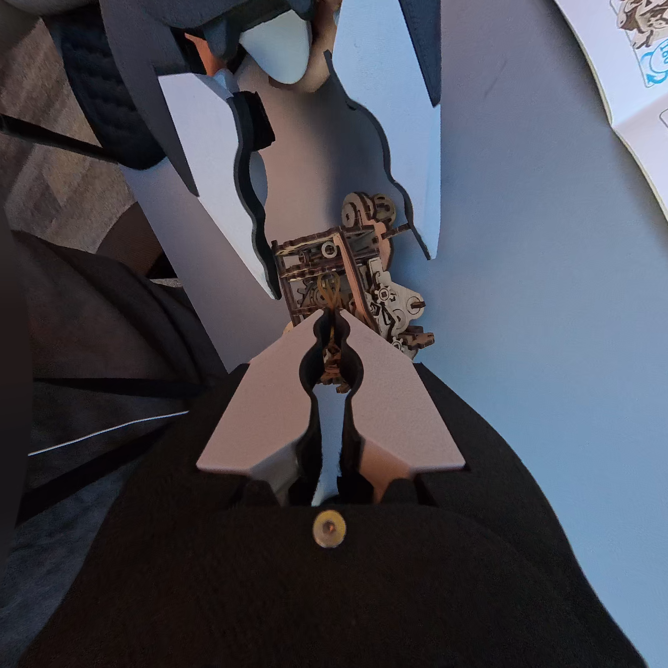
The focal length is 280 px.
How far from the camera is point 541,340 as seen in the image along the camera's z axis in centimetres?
16.9

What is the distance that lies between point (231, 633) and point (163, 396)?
0.26m

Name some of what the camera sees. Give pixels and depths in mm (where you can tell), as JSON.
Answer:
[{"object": "model", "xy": [318, 260], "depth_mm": 146}, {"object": "thin yellowish rubber band", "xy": [327, 289]}]

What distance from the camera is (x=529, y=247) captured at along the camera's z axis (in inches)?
6.31

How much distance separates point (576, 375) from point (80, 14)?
437 millimetres

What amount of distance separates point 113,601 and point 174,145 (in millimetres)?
140

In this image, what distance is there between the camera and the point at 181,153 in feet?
0.38

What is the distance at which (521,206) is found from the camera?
0.515 feet

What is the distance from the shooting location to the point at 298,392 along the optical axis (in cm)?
8.4

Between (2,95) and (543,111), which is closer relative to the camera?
(543,111)

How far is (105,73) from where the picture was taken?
222 millimetres

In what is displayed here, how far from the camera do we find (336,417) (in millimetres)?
241

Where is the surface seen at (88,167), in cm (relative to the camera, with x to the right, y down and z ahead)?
(-113.5, -77.1, 129.8)

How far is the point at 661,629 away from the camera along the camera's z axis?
18.3 centimetres

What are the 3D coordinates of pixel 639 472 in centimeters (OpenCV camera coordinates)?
(18.2, 8.2, 16.7)

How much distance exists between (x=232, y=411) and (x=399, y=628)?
0.189ft

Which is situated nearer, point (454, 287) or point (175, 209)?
point (454, 287)
